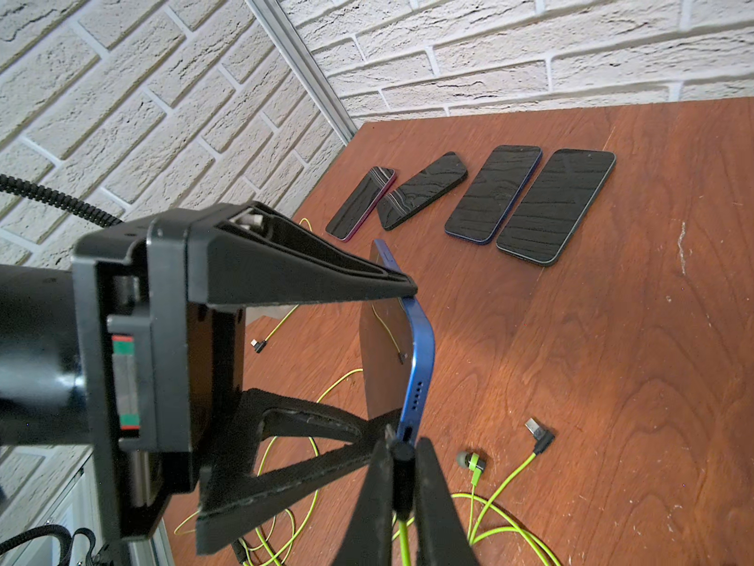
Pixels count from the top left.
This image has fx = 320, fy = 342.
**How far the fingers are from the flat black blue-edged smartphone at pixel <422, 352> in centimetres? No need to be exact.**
3

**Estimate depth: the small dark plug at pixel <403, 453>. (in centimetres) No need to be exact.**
8

